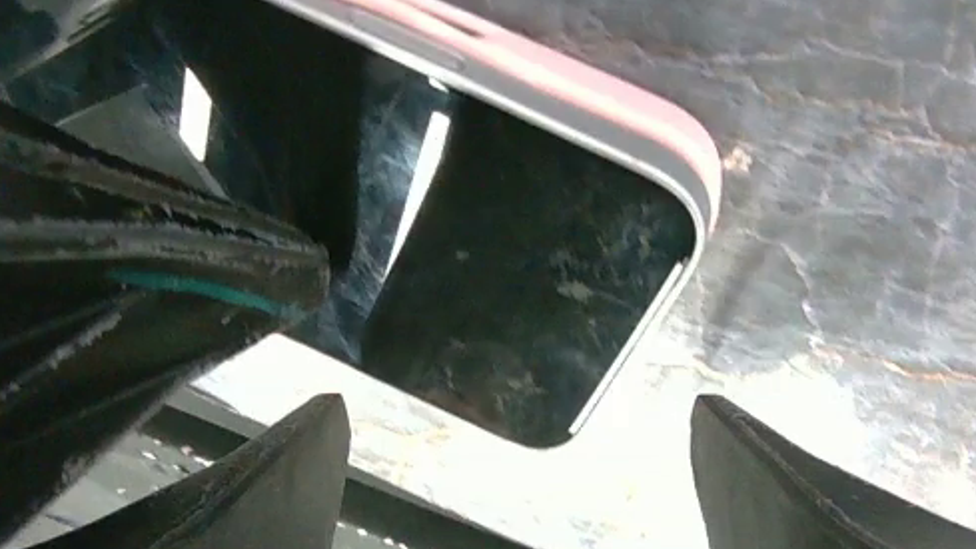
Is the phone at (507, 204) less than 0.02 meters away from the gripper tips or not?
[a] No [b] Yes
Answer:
[a]
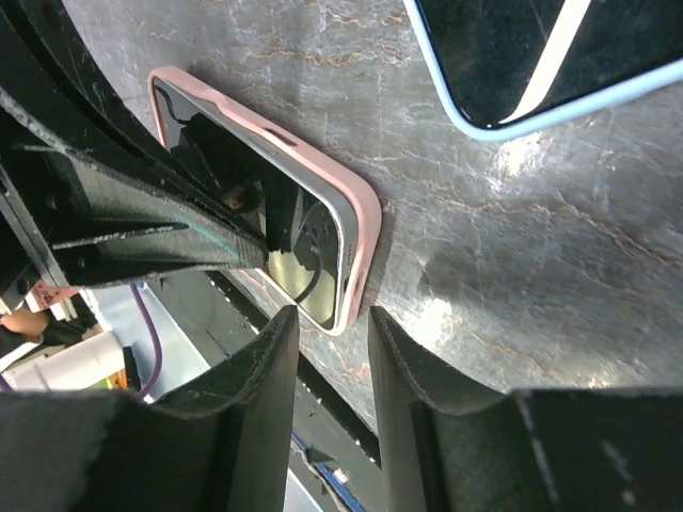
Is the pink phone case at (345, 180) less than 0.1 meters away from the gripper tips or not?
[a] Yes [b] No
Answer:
[a]
